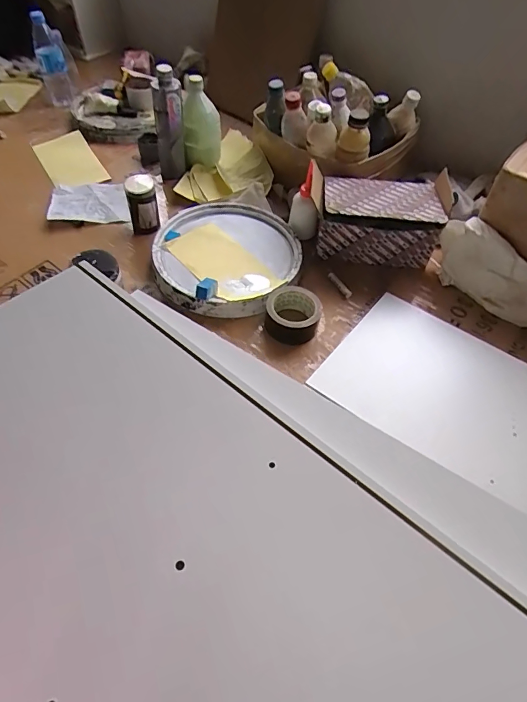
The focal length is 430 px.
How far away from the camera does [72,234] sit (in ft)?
2.801

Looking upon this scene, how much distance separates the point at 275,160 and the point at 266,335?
396 mm

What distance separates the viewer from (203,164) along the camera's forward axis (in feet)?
3.136

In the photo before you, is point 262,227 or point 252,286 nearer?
point 252,286

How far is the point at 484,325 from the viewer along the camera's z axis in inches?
31.17

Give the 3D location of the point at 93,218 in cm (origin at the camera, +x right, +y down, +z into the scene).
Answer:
(-34.0, -26.5, 86.8)

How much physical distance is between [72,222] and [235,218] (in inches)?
12.50

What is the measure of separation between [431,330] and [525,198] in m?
0.249

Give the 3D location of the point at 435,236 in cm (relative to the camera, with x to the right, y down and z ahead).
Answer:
(31.5, -21.1, 79.4)

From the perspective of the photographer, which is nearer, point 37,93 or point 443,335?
point 443,335

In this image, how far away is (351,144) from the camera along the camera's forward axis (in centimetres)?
81.5

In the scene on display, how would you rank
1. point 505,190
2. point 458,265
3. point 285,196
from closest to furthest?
point 505,190 < point 458,265 < point 285,196

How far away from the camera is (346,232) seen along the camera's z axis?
801 mm

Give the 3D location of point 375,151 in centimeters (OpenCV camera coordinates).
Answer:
(21.7, -38.6, 83.9)

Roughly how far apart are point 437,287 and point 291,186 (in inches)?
14.39

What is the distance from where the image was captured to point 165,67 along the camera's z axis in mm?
732

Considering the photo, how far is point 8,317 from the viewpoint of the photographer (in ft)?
1.390

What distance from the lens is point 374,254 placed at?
0.843 metres

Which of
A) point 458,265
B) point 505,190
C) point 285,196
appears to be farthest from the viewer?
point 285,196

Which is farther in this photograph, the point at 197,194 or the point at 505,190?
the point at 197,194

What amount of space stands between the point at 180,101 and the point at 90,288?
52.8cm

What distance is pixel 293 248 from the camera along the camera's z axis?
2.741ft

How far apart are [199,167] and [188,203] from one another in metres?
0.084
